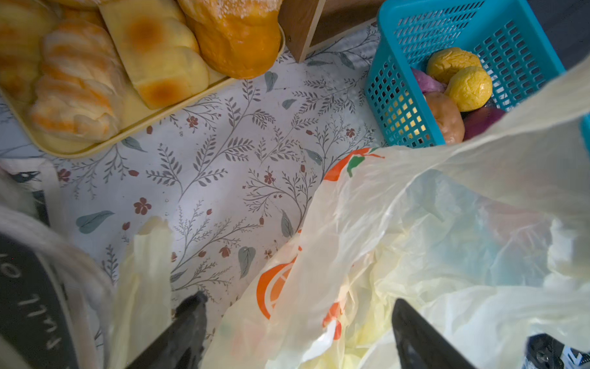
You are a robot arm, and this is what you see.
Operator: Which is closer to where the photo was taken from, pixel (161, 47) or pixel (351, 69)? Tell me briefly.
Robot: Closer: pixel (161, 47)
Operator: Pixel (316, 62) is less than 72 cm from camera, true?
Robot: Yes.
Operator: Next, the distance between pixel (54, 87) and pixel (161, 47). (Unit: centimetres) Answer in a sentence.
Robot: It's about 9.7 cm.
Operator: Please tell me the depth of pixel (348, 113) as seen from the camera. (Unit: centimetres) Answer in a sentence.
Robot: It's 32.9 cm away.
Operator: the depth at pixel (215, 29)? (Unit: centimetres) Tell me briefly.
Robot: Close to 22.9 cm.
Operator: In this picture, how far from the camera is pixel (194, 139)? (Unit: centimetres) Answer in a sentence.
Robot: Its depth is about 26.8 cm.
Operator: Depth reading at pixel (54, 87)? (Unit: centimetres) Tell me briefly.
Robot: Around 19.9 cm.
